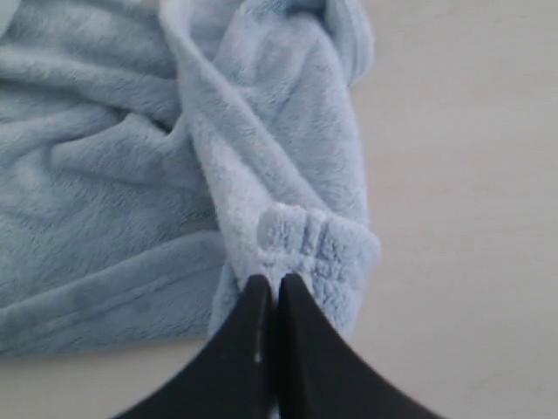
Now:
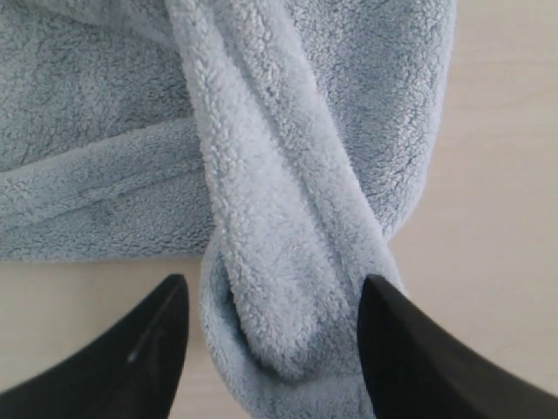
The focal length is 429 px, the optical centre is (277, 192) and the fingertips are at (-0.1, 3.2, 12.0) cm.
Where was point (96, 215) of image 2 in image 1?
[138, 306]
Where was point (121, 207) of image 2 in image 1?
[156, 298]
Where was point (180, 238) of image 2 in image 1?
[202, 317]
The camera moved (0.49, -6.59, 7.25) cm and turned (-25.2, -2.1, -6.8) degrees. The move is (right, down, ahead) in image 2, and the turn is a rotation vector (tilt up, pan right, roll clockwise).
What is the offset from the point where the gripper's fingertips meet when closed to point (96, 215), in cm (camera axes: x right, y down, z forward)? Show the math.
In image 1: (138, 306)
Lens distortion: small
Corrected for the turn = (138, 306) rotated by (25.2, 2.1, 6.8) degrees = (156, 98)
Parallax in y = 98 - 215 = -117 px
Pixels from centre = 98 - 192 = -94 px
Depth = (focal length * move down - pixels from centre * move ahead) / parallax = (429 * (-6.59) - (-94) * 7.25) / (-117) = (-2827.11 - (-681.5)) / (-117) = -2145.61 / (-117) = 18.3 cm
Right of the camera = (x - centre x) * depth / focal length = (96 - 277) * 18.3 / 429 = -7.7 cm
Down from the camera = (y - centre y) * depth / focal length = (215 - 192) * 18.3 / 429 = 1.0 cm
From the fingertips = (right, down, depth) - fingertips = (-7.7, 1.0, 18.3) - (-0.1, 3.2, 12.0) = (-7.6, -2.2, 6.3) cm
Would closing now pinch that exact spot? no
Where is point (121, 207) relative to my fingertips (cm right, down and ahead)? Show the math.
In image 1: (156, 298)
Lens distortion: small
Corrected for the turn = (156, 298) rotated by (25.2, 2.1, 6.8) degrees = (173, 92)
Parallax in y = 92 - 207 = -115 px
Pixels from centre = 92 - 192 = -100 px
Depth = (focal length * move down - pixels from centre * move ahead) / parallax = (429 * (-6.59) - (-100) * 7.25) / (-115) = (-2827.11 - (-725)) / (-115) = -2102.11 / (-115) = 18.3 cm
Right of the camera = (x - centre x) * depth / focal length = (121 - 277) * 18.3 / 429 = -6.7 cm
Down from the camera = (y - centre y) * depth / focal length = (207 - 192) * 18.3 / 429 = 0.6 cm
From the fingertips = (right, down, depth) - fingertips = (-6.7, 0.6, 18.3) - (-0.1, 3.2, 12.0) = (-6.6, -2.6, 6.3) cm
Would closing now pinch that exact spot? no
